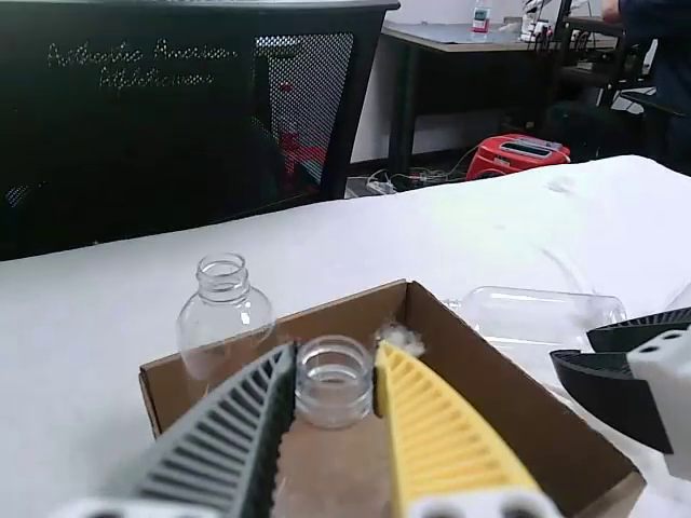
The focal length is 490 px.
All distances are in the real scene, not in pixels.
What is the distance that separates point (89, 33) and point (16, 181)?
0.640ft

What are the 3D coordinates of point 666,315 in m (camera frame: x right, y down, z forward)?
(0.134, 0.023, 0.204)

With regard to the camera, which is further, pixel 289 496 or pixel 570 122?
pixel 570 122

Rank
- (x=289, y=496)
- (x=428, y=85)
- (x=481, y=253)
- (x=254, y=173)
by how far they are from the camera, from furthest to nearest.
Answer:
(x=428, y=85), (x=254, y=173), (x=481, y=253), (x=289, y=496)

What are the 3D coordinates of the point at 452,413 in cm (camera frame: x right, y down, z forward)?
(2.2, 3.1, 9.9)

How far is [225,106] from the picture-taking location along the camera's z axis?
19.53 inches

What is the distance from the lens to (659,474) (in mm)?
242

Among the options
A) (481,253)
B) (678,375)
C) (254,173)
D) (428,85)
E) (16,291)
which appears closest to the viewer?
(678,375)

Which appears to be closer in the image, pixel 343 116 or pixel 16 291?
pixel 16 291

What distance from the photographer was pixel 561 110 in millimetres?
1576

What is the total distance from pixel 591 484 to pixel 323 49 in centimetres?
44.2

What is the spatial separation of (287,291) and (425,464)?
280 millimetres

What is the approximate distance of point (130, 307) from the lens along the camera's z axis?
341 millimetres

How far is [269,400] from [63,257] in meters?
0.36

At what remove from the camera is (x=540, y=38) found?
176.1 centimetres

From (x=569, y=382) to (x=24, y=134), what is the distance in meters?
0.49

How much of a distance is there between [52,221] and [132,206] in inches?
3.32

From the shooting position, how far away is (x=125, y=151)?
0.50 m

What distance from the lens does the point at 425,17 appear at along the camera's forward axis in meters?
2.04

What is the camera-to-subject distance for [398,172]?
2169mm

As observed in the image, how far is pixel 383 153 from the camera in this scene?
2.22m

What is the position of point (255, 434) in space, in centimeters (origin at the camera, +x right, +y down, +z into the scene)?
(-1.7, 3.2, 9.1)

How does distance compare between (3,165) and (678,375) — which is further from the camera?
(3,165)
